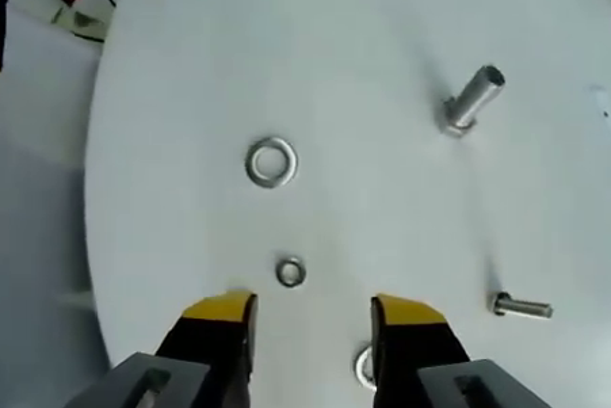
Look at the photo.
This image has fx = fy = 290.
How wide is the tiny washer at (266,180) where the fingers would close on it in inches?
Roughly 1.4 in.
